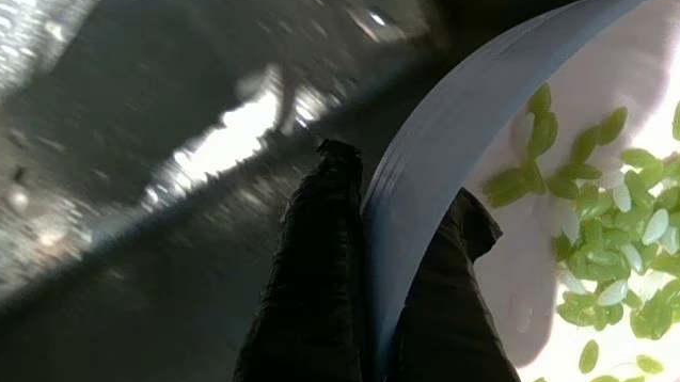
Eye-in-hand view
Q: Depth reading at pixel (184, 290) in cm? No need to be exact.
A: 39
Q: Depth reading at pixel (131, 69) in cm? No need to be exact.
A: 38
Q: Depth reading at pixel (152, 320) in cm? No need to be exact.
A: 38
Q: Depth reading at pixel (68, 220) in cm? No need to be exact.
A: 40
Q: Depth reading at pixel (30, 126) in cm? No need to be exact.
A: 38
Q: Depth reading at pixel (226, 83) in cm? No need to be exact.
A: 39
